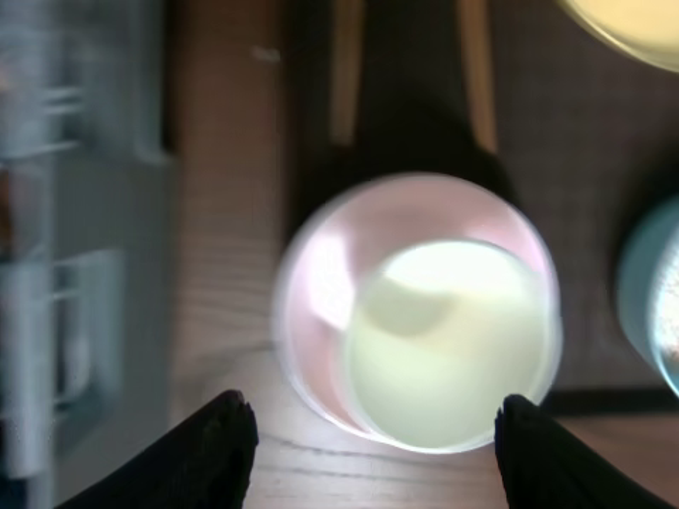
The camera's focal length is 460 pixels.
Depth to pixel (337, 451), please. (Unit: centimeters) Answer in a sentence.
The camera is 25.6 centimeters from pixel (337, 451).
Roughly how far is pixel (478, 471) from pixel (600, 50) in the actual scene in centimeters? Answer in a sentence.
My estimate is 24.0 centimeters.
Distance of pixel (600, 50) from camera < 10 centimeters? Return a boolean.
False
